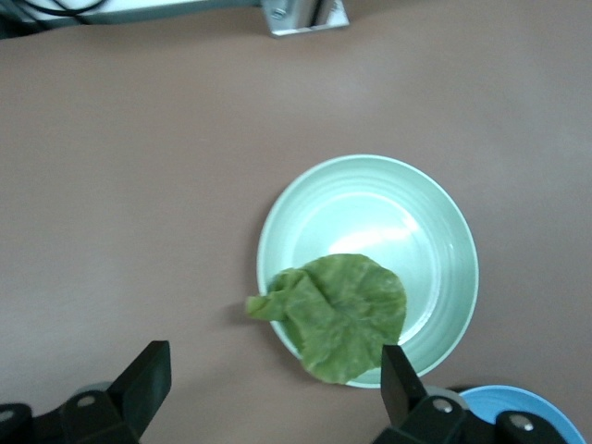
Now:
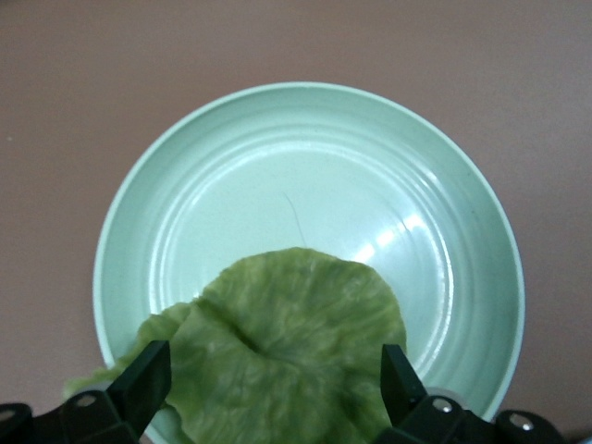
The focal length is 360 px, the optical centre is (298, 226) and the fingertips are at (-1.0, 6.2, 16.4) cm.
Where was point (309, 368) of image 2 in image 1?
[353, 320]
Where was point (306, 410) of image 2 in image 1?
[350, 339]
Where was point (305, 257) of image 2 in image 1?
[363, 260]
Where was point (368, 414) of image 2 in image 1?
[378, 349]
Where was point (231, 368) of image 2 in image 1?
[320, 310]
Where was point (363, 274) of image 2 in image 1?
[392, 278]
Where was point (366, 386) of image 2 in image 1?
[379, 336]
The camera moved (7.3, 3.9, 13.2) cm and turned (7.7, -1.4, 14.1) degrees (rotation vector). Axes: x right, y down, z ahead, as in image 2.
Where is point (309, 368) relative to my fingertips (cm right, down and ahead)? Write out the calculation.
Same point in image 1: (353, 320)
Lens distortion: small
Corrected for the turn = (353, 320) rotated by (-7.7, 1.4, -14.1) degrees = (393, 355)
Shift in x = 393 − 309 = 84 px
Pixels from centre = 393 − 298 = 95 px
Depth = (focal length × move right − pixels from centre × move ahead) ÷ shift = (360 × 7.3 − 95 × 13.2) ÷ 84 = (2628 − 1254) ÷ 84 = 1374 ÷ 84 = 16.4 cm
Right of the camera = (x − centre x) × depth ÷ focal length = (309 − 298) × 16.4 ÷ 360 = 0.5 cm
Down from the camera = (y − centre y) × depth ÷ focal length = (368 − 226) × 16.4 ÷ 360 = 6.5 cm
Offset = (right, down, depth) − fingertips = (0.5, 6.5, 16.4) − (-1.0, 6.2, 16.4) = (1.5, 0.3, 0.0) cm
Between the fingers? yes
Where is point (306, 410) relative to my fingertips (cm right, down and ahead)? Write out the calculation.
Same point in image 1: (350, 339)
Lens distortion: small
Corrected for the turn = (350, 339) rotated by (-7.7, 1.4, -14.1) degrees = (395, 377)
Shift in x = 395 − 306 = 89 px
Pixels from centre = 395 − 298 = 97 px
Depth = (focal length × move right − pixels from centre × move ahead) ÷ shift = (360 × 7.3 − 97 × 13.2) ÷ 89 = (2628 − 1280.4) ÷ 89 = 1347.6 ÷ 89 = 15.1 cm
Right of the camera = (x − centre x) × depth ÷ focal length = (306 − 298) × 15.1 ÷ 360 = 0.3 cm
Down from the camera = (y − centre y) × depth ÷ focal length = (410 − 226) × 15.1 ÷ 360 = 7.7 cm
Offset = (right, down, depth) − fingertips = (0.3, 7.7, 15.1) − (-1.0, 6.2, 16.4) = (1.3, 1.5, -1.3) cm
Between the fingers? maybe
